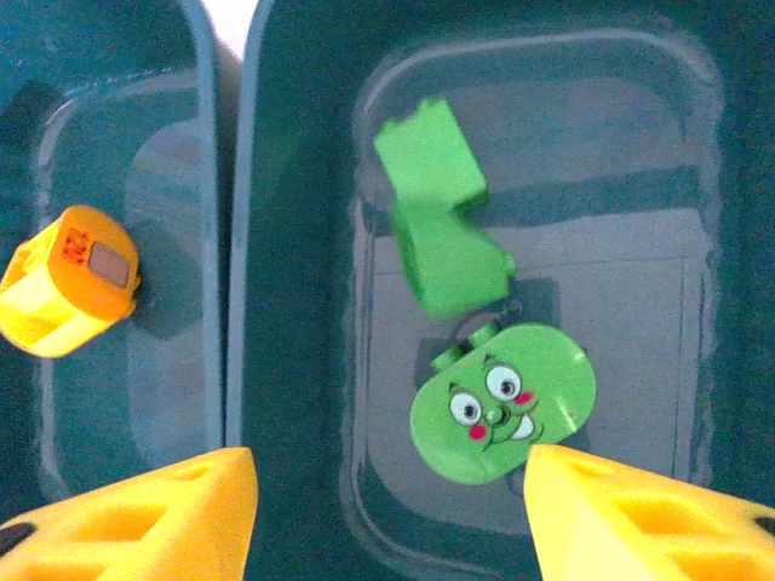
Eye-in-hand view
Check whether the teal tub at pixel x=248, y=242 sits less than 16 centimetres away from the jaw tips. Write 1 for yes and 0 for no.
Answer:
1
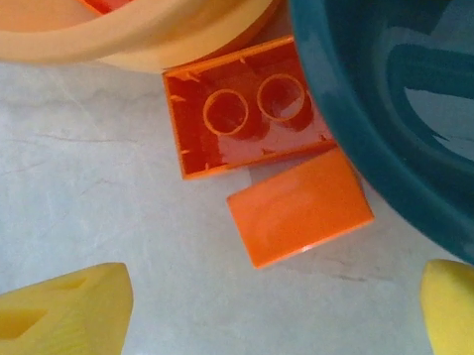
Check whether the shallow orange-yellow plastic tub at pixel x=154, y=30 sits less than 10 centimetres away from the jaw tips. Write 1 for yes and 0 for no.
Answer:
1
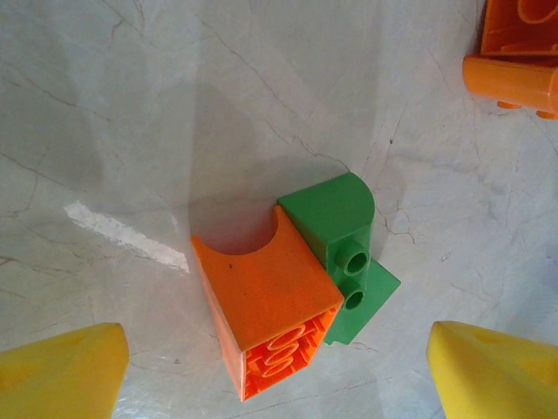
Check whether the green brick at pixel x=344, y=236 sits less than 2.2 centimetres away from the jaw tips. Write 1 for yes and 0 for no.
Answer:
0
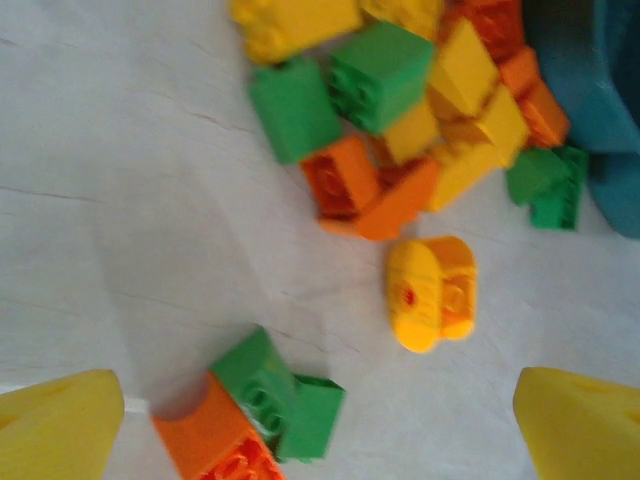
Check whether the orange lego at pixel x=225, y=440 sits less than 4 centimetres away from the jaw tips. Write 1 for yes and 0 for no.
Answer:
0
